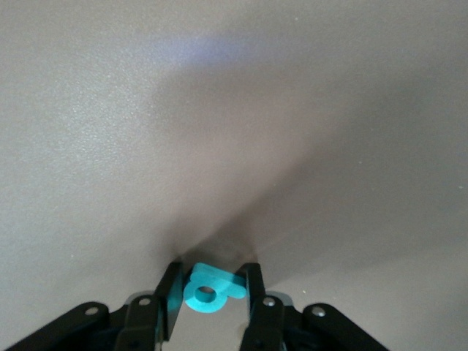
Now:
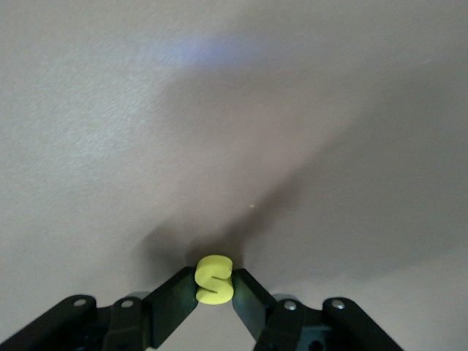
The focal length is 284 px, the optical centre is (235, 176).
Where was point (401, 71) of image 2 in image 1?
[440, 193]
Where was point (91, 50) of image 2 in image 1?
[181, 164]
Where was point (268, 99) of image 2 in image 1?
[328, 210]
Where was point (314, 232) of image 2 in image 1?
[354, 314]
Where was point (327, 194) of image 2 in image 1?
[369, 284]
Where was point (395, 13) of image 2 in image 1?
[439, 150]
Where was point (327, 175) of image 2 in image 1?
[371, 270]
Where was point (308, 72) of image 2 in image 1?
[364, 190]
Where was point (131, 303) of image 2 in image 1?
on the gripper
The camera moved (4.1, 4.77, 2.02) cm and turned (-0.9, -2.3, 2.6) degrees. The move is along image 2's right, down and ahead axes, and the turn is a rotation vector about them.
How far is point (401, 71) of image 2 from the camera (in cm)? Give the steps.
In image 1: (440, 193)
Lens distortion: small
With the camera's turn undone = (440, 193) rotated by (0.9, 2.3, -2.6) degrees = (458, 179)
Parallax in y = 179 - 71 = 108 px
Pixels from centre = 179 - 176 = 3 px
Depth = (focal length * move down - pixels from centre * move ahead) / parallax = (284 * 4.77 - 3 * 2.02) / 108 = (1354.68 - 6.06) / 108 = 1348.62 / 108 = 12.5 cm
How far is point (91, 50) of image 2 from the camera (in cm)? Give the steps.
In image 1: (181, 164)
Lens distortion: small
With the camera's turn undone = (181, 164) rotated by (0.9, 2.3, -2.6) degrees = (192, 162)
Parallax in y = 162 - 50 = 112 px
Pixels from centre = 162 - 176 = -14 px
Depth = (focal length * move down - pixels from centre * move ahead) / parallax = (284 * 4.77 - (-14) * 2.02) / 112 = (1354.68 - (-28.28)) / 112 = 1382.96 / 112 = 12.3 cm
